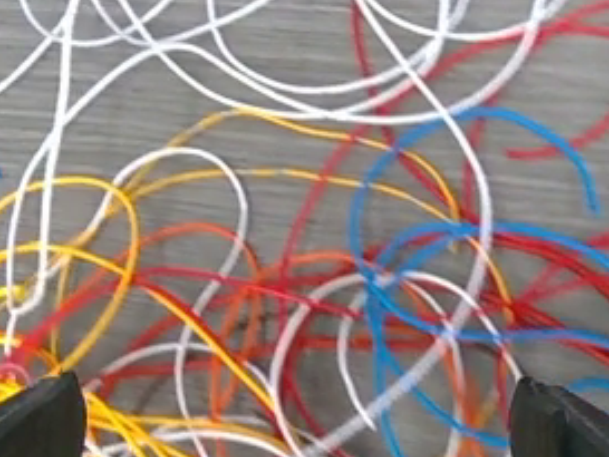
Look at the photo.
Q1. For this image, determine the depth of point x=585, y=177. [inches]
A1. ~10.3 inches

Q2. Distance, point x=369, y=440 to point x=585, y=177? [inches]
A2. ~4.1 inches

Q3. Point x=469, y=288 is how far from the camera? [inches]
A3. ~9.8 inches

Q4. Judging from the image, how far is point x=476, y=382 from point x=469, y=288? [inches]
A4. ~1.3 inches

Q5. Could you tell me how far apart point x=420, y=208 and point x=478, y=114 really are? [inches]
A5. ~1.3 inches

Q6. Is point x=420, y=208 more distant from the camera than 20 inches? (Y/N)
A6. N

